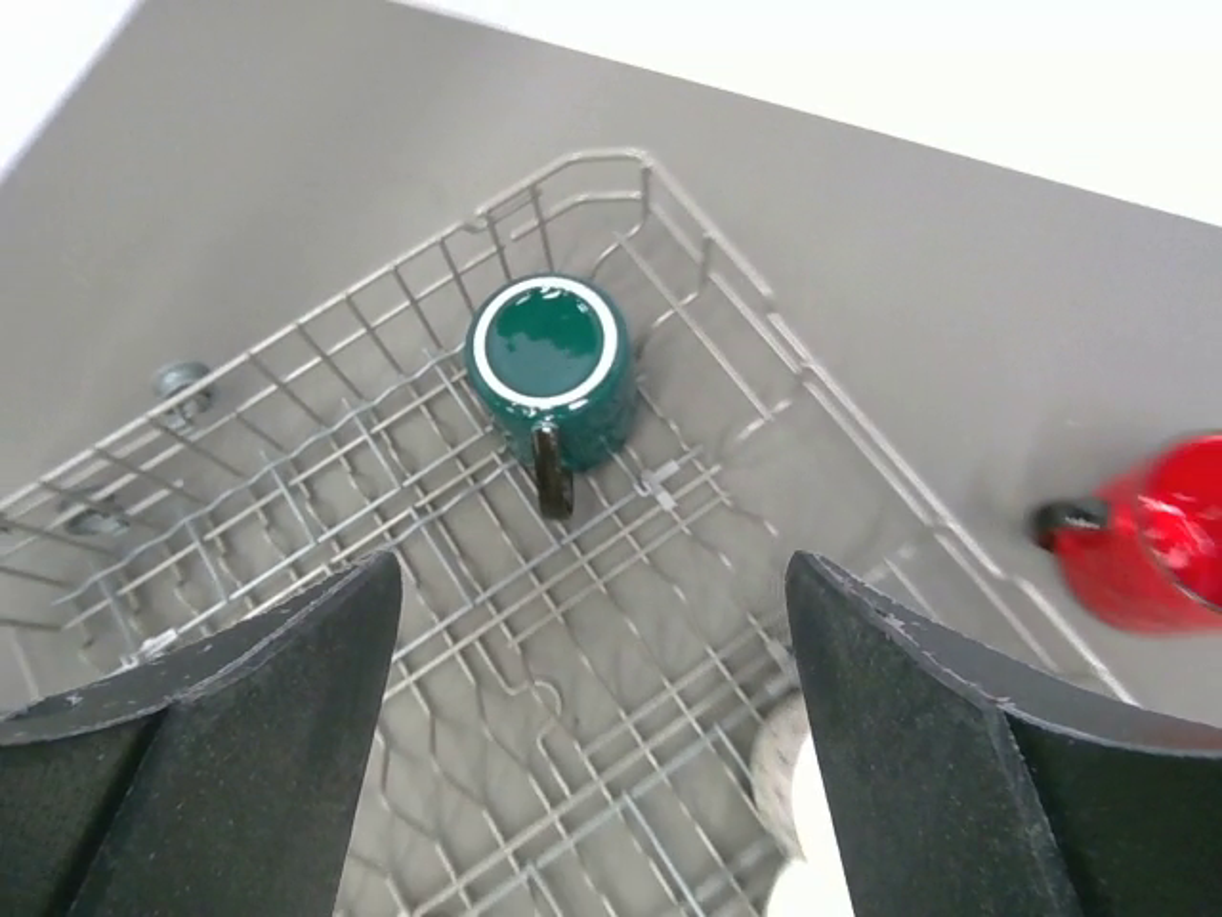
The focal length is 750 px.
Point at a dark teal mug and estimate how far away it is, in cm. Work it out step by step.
Location: (548, 344)
Opposite edges: (511, 285), (607, 457)
Span in pixels = sqrt((607 - 511)**2 + (457 - 285)**2) = 197 px
Actual span ~ 10.7 cm
Distance = focal length * actual span / span in pixels = 750 * 10.7 / 197 = 40.7 cm
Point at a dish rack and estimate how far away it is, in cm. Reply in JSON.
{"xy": [592, 663], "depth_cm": 41.0}
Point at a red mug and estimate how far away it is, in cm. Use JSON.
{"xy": [1135, 545], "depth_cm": 33.6}
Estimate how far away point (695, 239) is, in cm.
49.4
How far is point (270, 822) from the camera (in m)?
0.091
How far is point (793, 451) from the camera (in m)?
0.443
